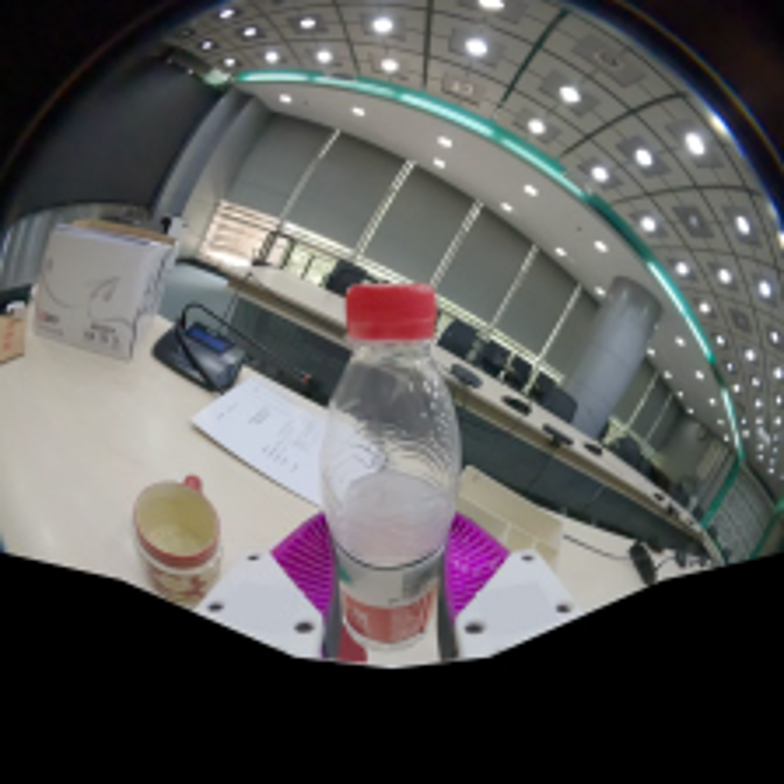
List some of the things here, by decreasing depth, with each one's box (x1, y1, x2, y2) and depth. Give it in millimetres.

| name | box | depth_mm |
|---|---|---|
| black office chair | [532, 371, 556, 402] | 5305 |
| black office chair | [504, 357, 532, 392] | 5255 |
| black office chair | [480, 343, 511, 378] | 5021 |
| black office chair | [438, 318, 480, 360] | 4606 |
| black office chair | [326, 262, 374, 298] | 4097 |
| black office chair | [609, 438, 644, 469] | 3048 |
| black office chair | [539, 385, 578, 424] | 3036 |
| white paper sheet | [192, 378, 326, 504] | 483 |
| red and beige mug | [133, 476, 220, 606] | 177 |

